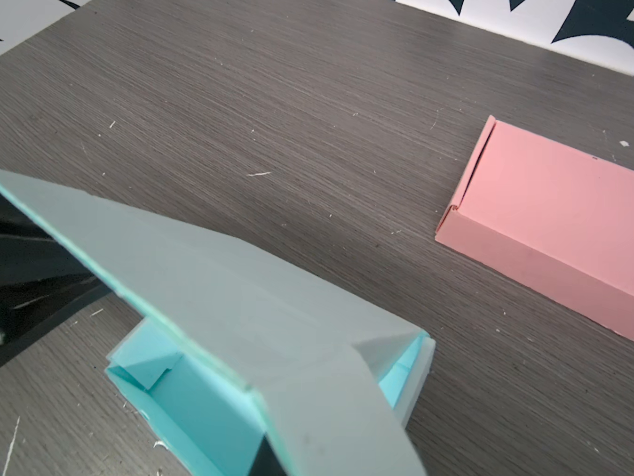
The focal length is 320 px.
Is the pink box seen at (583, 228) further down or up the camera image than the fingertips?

Up

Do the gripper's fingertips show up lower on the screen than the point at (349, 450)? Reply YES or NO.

NO

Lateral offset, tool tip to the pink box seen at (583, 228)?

Right 18.5 centimeters

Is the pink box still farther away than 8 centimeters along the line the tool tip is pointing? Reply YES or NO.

YES

